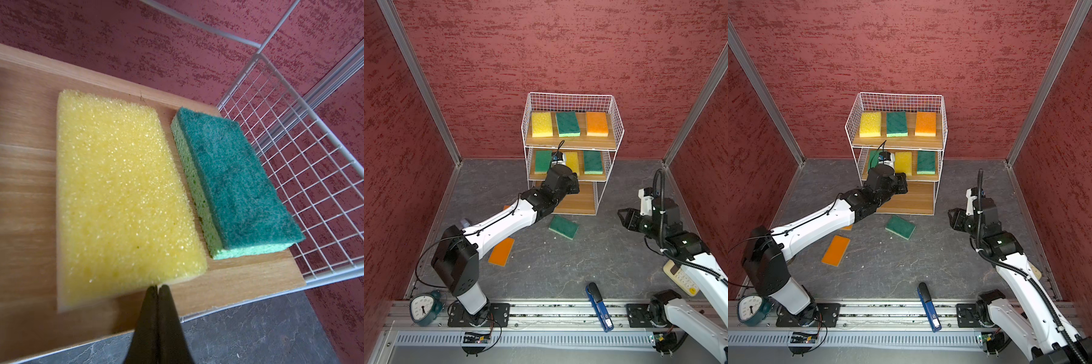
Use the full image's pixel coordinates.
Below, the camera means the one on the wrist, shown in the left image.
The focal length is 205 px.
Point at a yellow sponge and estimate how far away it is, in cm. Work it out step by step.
Pixel: (120, 195)
Edges: (56, 200), (188, 199)
Apparent size = sqrt((188 - 56)**2 + (200 - 199)**2) = 132 px
Physical size ~ 7.7 cm
Distance from the camera = focal length * physical size / apparent size = 205 * 7.7 / 132 = 12.0 cm
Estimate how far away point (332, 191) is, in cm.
52.7
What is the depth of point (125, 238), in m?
0.10
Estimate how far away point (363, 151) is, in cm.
48.1
